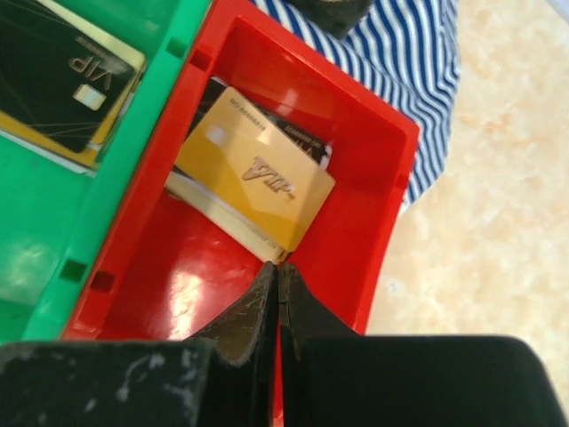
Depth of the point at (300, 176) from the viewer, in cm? It's roughly 22.9 cm from the lens.
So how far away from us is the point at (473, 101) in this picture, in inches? Roughly 13.6 in from the viewpoint.
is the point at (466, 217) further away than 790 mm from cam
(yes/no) no
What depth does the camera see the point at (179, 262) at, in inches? The point at (179, 262) sits about 8.6 in away.
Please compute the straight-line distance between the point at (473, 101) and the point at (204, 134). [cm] I get 26.3 cm.
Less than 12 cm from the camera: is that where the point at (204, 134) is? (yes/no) no
